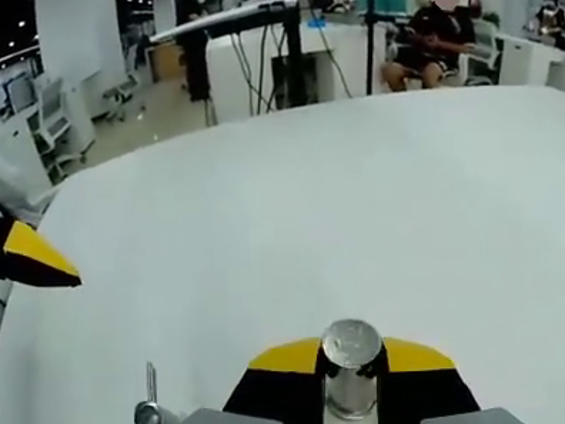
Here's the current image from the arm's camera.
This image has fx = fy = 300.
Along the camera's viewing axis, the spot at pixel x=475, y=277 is 17.0 centimetres out.
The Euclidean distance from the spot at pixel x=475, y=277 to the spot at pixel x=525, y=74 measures 321.1 centimetres.
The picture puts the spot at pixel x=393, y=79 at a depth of 184.5 centimetres.
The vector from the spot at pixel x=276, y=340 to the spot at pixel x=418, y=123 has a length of 34.2 centimetres.
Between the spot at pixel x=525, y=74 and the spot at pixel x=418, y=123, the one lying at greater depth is the spot at pixel x=525, y=74.
